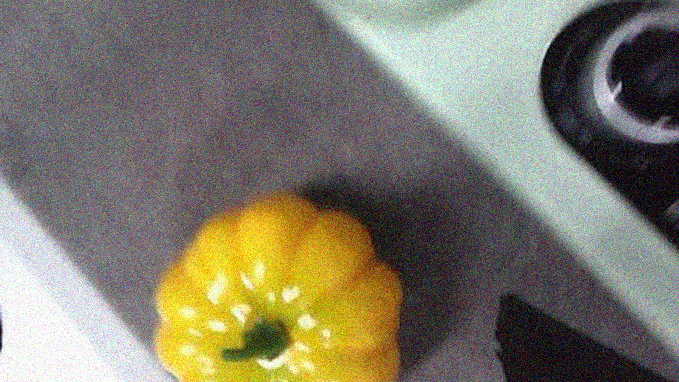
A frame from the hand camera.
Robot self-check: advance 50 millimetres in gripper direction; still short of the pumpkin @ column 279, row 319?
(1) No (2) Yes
(2)
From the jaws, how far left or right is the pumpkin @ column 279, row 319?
9 millimetres right.
